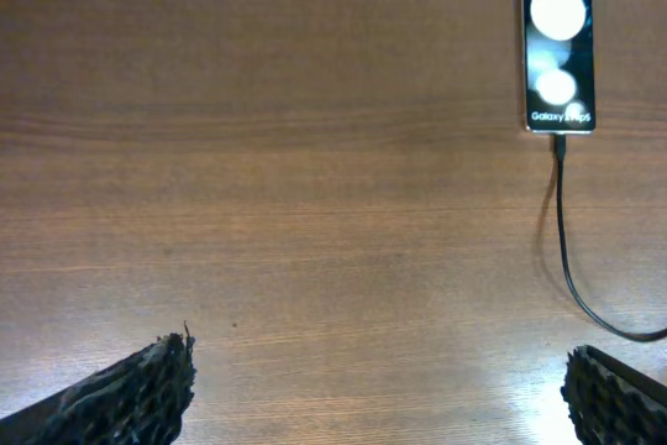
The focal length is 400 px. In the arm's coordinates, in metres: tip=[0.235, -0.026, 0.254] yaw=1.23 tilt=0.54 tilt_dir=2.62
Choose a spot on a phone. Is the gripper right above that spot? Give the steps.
Phone: at (557, 19)
Where the gripper would land: (353, 283)
Offset right in the image ≈ 0.192 m
Offset up in the image ≈ 0.254 m
Image right, in the arm's axes = (cos(yaw), sin(yaw)) = (cos(1.23), sin(1.23)) = (0.334, 0.942)
Image up, in the arm's axes = (-sin(yaw), cos(yaw)) = (-0.942, 0.334)
Move = offset right * image right + offset up * image up = 0.192 * (0.334, 0.942) + 0.254 * (-0.942, 0.334) = (-0.175, 0.266) m
Goal = tip + move = (0.235, -0.026) + (-0.175, 0.266) = (0.060, 0.240) m
Distance to move = sqrt((-0.175)^2 + 0.266^2) = 0.318 m
Lined up (within 0.02 m)? 0.318 >= 0.02, so no
